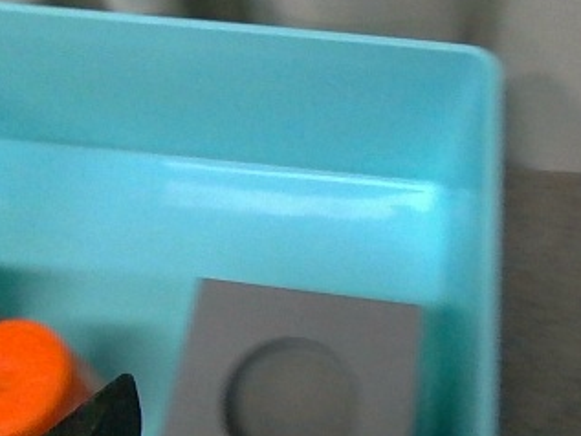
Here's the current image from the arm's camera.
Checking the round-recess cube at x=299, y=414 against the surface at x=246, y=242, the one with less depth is the round-recess cube at x=299, y=414.
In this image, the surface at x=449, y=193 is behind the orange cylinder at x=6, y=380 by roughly 4.5 inches.
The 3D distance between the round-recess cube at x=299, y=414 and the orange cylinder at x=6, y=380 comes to 4.3 inches.
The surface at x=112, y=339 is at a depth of 14.5 inches.
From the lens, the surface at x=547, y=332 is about 14.1 inches away.
